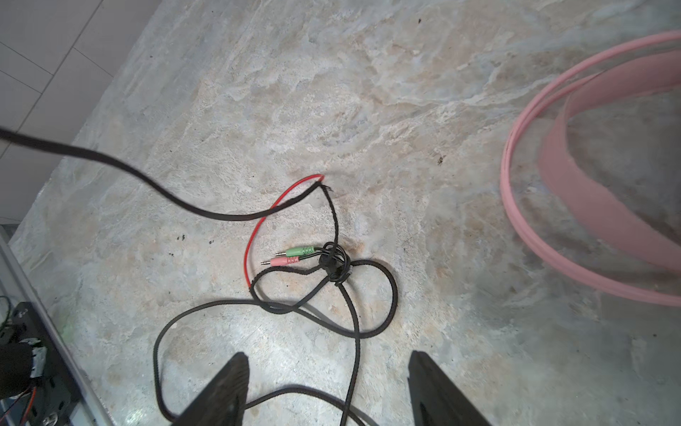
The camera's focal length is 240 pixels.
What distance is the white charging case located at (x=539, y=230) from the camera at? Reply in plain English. I can't find the white charging case in this picture.
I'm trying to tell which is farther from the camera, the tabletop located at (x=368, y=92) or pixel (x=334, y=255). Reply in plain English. Between the tabletop located at (x=368, y=92) and pixel (x=334, y=255), the object deeper in the scene is the tabletop located at (x=368, y=92).
